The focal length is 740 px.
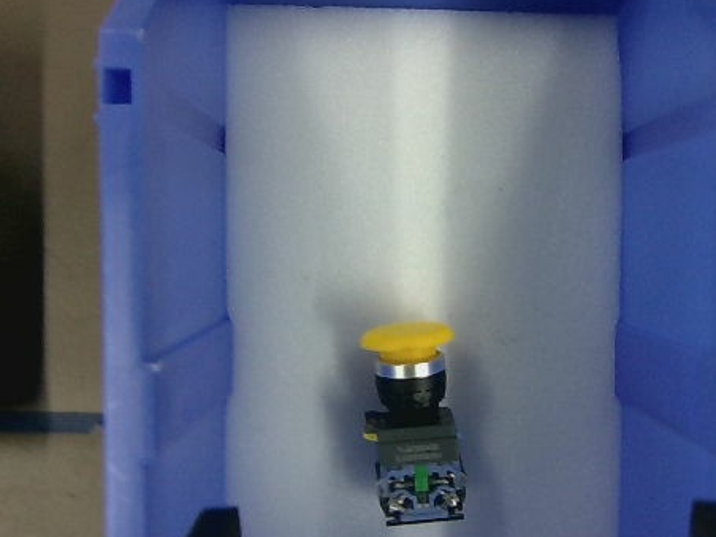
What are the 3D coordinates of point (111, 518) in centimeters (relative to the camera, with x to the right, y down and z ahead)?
(-7.2, 7.3, 22.2)

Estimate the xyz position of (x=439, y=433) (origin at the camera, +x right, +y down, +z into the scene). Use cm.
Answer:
(3.3, 6.6, 29.4)

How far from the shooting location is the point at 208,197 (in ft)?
0.975

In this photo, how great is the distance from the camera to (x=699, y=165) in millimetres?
249

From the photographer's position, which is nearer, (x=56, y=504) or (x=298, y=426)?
(x=298, y=426)

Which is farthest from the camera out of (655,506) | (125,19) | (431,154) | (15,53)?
(15,53)

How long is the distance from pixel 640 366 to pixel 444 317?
8.5 cm

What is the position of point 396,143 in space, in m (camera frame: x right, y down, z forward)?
(0.017, -0.055, 0.324)

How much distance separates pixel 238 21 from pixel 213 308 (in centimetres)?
12.6

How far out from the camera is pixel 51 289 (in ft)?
1.185

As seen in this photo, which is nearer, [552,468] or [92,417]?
[552,468]

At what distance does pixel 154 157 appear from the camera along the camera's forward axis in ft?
0.756

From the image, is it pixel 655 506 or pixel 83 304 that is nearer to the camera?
pixel 655 506

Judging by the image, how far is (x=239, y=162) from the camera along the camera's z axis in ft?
1.071

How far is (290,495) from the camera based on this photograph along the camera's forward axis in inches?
12.99

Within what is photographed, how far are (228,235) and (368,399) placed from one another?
9.5cm

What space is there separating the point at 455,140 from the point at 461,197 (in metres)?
0.025

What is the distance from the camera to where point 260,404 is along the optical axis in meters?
0.329

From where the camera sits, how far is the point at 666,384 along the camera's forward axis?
274 mm

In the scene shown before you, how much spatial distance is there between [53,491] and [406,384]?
0.621 ft

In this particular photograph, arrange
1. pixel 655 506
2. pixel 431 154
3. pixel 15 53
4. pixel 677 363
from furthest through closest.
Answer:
pixel 15 53 > pixel 431 154 > pixel 655 506 > pixel 677 363

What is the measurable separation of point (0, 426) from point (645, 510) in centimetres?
29.6

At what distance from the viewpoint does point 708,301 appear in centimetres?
24.3
